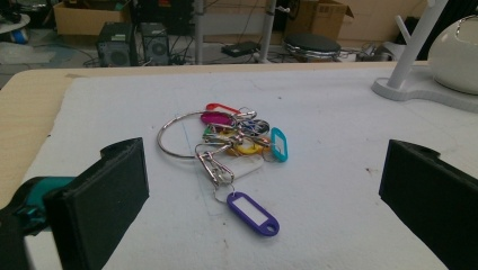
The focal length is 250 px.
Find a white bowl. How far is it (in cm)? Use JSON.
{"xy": [453, 48], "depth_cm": 38.5}
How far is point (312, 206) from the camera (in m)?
0.208
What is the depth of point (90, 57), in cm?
195.1
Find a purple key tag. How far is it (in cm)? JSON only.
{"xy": [249, 210], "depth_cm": 19.4}
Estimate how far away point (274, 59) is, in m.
2.326
